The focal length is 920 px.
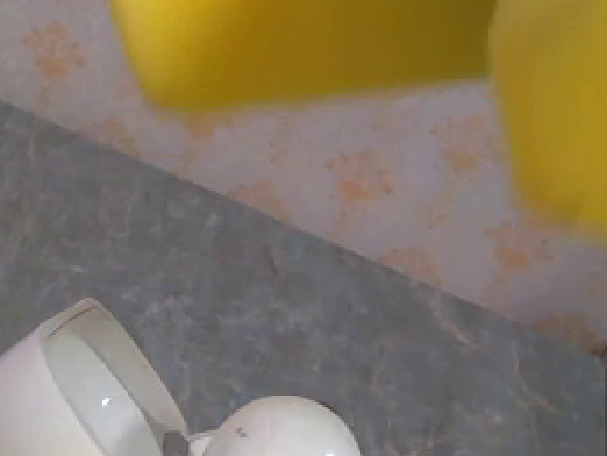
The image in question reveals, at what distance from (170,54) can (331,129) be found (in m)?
0.667

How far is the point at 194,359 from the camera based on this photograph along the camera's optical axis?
21.86 inches

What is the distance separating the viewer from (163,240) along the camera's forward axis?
2.155 feet

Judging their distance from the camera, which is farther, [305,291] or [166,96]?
[305,291]

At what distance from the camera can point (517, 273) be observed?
75.6cm

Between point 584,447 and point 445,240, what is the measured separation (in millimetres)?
219

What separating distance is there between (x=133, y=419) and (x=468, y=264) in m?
0.703

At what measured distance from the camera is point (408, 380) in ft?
1.990

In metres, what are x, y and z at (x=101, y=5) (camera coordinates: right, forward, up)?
(-0.166, 0.761, 0.181)

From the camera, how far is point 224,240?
2.236 ft

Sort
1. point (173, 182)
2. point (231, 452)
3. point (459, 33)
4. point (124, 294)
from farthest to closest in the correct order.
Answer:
point (173, 182), point (124, 294), point (459, 33), point (231, 452)

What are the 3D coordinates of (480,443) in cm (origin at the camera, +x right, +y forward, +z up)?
(11.2, 57.4, -13.7)

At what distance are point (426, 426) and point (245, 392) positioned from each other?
0.119 meters

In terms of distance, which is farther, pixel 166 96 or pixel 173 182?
pixel 173 182

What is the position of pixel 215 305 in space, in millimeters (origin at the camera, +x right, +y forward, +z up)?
(-59, 610, -53)

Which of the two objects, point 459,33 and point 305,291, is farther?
point 305,291

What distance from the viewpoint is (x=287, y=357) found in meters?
0.586

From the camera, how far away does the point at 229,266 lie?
653 mm

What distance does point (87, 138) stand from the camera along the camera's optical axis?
2.458ft

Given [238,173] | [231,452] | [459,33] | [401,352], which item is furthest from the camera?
[238,173]

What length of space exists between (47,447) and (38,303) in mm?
509

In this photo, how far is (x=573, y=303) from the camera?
0.754 metres

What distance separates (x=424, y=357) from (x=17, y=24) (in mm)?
447
